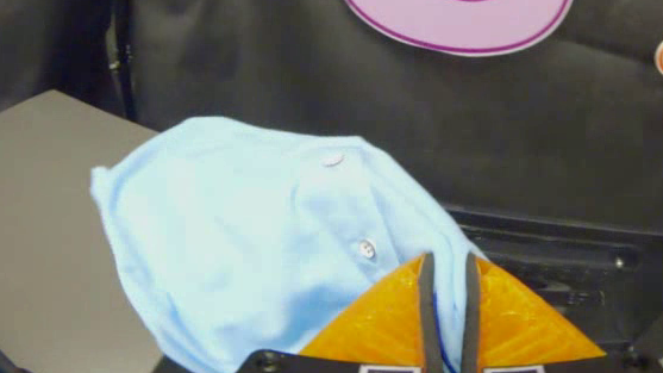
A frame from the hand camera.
additional distance the spot at 177,99 beyond the spot at 502,162 ... 13.3 cm
the spot at 520,180 depth value ... 48.1 cm
nearer the camera, the spot at 331,366 or the spot at 211,28 ... the spot at 331,366
real distance the spot at 400,56 to the spot at 520,180 ... 24.9 cm
the spot at 400,56 camera distance ... 42.8 cm
the spot at 405,117 observed depth ... 47.9 cm
measured distance the spot at 502,162 to the spot at 211,28 ... 45.6 cm
true distance the spot at 331,366 to the spot at 177,99 ... 61.3 cm
